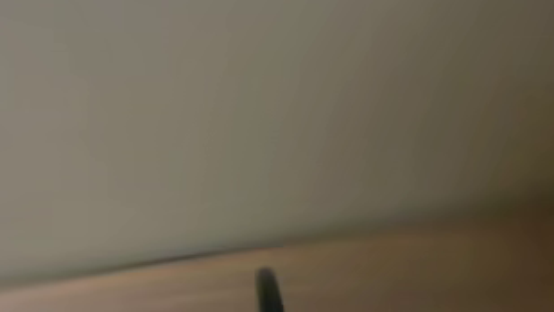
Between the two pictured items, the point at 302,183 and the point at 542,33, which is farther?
the point at 302,183

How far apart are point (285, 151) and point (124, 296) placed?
9.23 inches

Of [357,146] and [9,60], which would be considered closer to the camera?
[9,60]

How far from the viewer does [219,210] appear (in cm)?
64.0

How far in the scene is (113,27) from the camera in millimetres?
451

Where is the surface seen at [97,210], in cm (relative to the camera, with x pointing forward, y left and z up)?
(59.5, 18.3, -5.6)

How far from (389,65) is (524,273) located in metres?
0.288

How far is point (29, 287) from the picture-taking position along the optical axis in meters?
0.630

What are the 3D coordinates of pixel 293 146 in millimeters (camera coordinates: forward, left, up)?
(594, -17, 10)

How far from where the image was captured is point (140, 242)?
0.646m

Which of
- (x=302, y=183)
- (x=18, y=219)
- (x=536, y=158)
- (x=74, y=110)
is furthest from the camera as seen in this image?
(x=536, y=158)

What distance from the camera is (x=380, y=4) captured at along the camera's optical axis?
49.3 cm

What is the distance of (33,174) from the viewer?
1.765 ft

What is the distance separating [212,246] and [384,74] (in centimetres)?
27.8

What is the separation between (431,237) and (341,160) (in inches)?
5.86

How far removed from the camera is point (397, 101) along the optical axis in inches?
22.91

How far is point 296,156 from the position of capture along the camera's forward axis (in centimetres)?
60.7

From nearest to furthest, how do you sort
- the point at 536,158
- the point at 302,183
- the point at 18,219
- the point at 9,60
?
the point at 9,60 < the point at 18,219 < the point at 302,183 < the point at 536,158

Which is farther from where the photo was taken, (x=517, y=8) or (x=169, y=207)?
(x=169, y=207)

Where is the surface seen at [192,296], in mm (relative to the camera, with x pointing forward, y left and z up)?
(622, 90, -151)

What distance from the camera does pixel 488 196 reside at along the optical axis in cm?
71.6

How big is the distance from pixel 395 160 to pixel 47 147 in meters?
0.360

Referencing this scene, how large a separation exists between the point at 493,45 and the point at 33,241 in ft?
1.650
